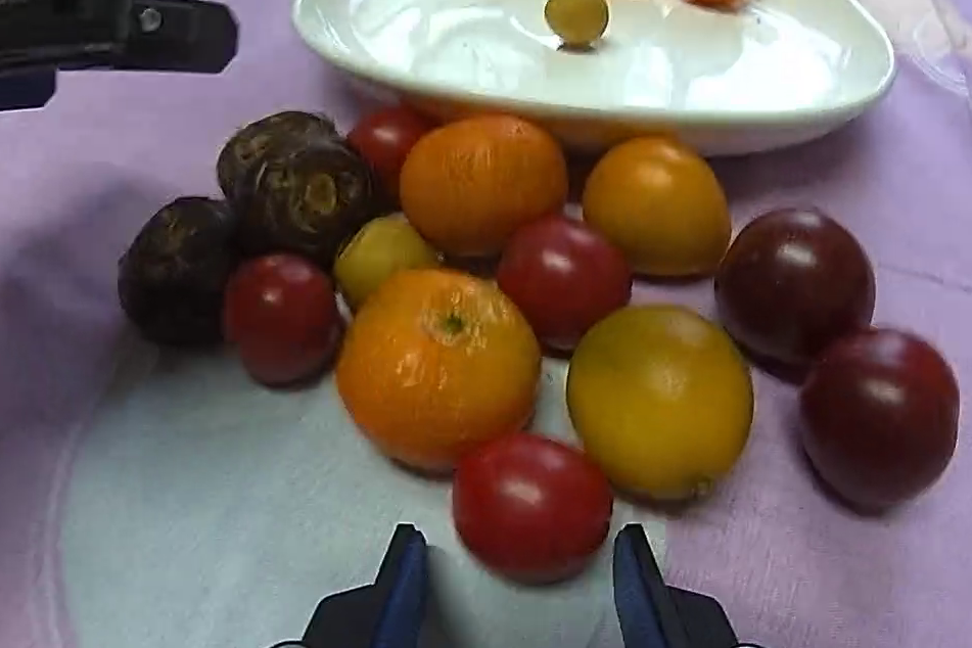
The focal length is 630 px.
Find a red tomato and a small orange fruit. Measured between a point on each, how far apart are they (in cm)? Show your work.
Red tomato: at (531, 506), depth ≈ 11.2 cm
Small orange fruit: at (442, 358), depth ≈ 12.3 cm
Offset across the image ≈ 3.2 cm
Depth offset = 12.3 - 11.2 = 1.1 cm
Straight-line distance = sqrt(offset across the image^2 + depth offset^2) = sqrt(3.2^2 + 1.1^2) = 3.4 cm
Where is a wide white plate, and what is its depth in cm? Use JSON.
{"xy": [429, 12], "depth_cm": 26.4}
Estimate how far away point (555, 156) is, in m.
0.15
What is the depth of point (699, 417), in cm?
11.4
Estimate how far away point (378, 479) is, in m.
0.14
